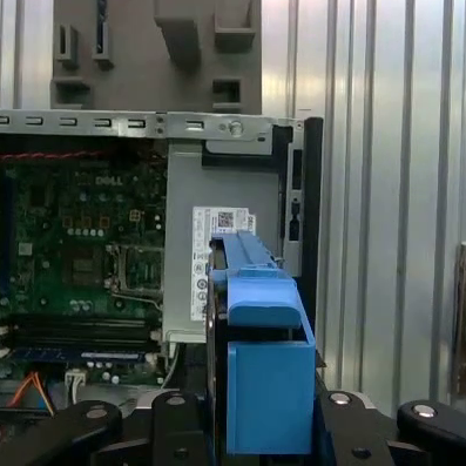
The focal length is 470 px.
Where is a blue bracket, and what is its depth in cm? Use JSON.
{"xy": [270, 372], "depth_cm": 11.1}
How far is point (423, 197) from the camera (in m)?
0.478
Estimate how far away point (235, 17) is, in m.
0.465
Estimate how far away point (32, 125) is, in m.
0.300
